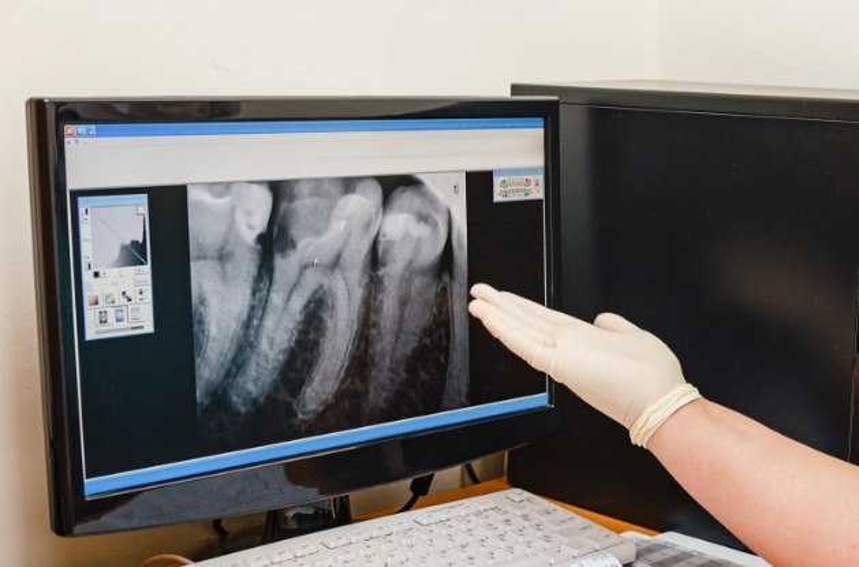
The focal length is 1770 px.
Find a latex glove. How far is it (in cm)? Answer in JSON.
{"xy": [592, 358], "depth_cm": 134.6}
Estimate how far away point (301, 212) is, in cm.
139.8
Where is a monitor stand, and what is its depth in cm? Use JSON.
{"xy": [306, 518], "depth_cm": 148.6}
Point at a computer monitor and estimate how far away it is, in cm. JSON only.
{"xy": [282, 294], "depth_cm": 139.7}
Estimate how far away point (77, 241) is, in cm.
130.1
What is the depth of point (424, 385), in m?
1.483
